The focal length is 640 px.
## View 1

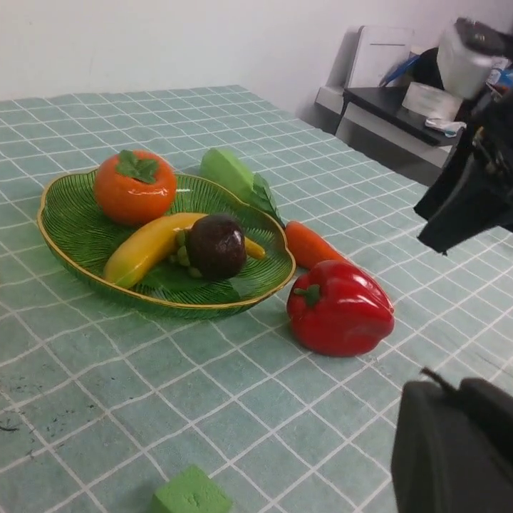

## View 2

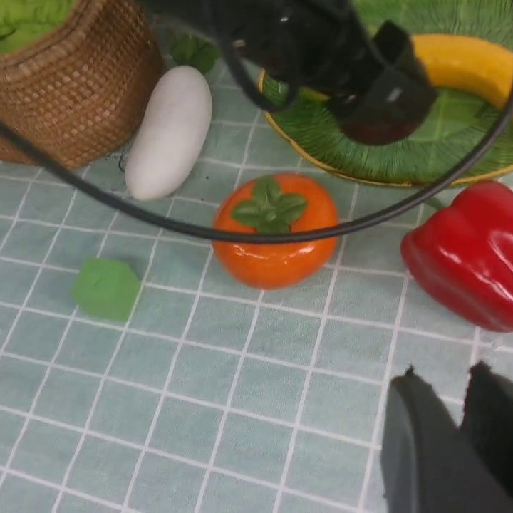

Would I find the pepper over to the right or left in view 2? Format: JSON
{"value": "right"}
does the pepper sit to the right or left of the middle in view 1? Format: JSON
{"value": "right"}
